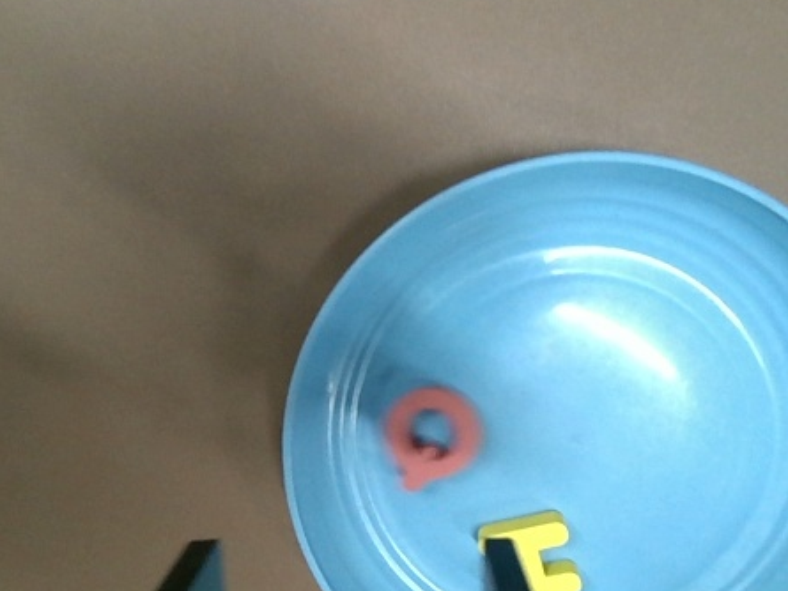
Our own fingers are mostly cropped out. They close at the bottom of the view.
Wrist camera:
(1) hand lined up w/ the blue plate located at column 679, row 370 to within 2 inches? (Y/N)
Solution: N
